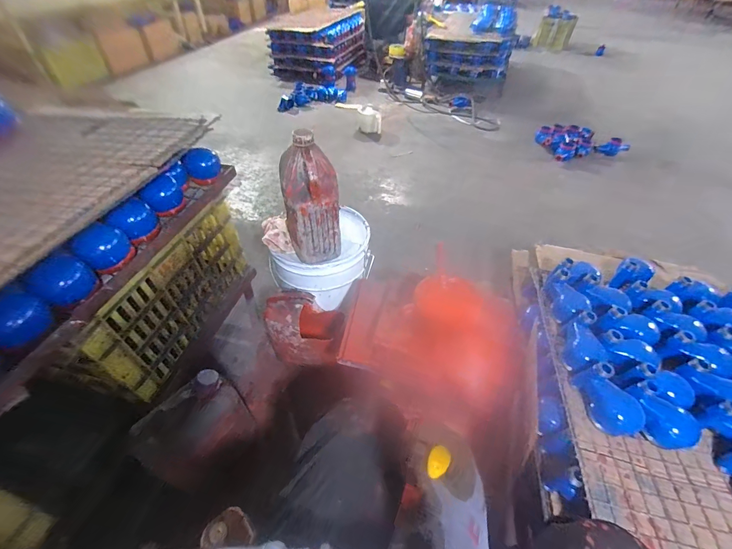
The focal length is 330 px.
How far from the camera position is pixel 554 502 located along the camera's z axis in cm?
66.7

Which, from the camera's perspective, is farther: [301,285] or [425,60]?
[425,60]

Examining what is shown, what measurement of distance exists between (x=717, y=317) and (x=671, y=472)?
39.6 cm

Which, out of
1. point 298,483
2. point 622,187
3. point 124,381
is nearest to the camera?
point 298,483

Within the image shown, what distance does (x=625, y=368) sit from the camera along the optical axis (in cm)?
74.6

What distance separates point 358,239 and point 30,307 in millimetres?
648

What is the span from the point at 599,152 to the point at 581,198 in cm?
37.4

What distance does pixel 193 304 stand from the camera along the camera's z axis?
2.758 ft

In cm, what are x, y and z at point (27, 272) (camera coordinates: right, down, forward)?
(-50.3, -0.4, 49.2)

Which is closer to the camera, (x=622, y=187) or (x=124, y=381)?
(x=124, y=381)

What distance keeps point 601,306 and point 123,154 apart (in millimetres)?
1176

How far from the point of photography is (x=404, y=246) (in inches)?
55.71

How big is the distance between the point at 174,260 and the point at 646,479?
1.064 meters

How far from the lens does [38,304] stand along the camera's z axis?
504mm

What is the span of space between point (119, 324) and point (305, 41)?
94.03 inches

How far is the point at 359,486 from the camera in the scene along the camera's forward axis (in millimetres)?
462

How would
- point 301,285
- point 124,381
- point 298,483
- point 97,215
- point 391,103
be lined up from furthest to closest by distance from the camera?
point 391,103 → point 301,285 → point 124,381 → point 97,215 → point 298,483

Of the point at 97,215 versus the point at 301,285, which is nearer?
the point at 97,215

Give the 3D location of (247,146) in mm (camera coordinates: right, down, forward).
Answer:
(-664, -717, 1858)

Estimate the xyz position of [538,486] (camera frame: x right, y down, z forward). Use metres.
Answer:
(0.360, 0.445, 0.692)

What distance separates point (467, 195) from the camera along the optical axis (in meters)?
1.633

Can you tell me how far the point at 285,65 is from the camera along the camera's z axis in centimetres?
246.6

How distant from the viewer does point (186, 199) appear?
77.9 centimetres
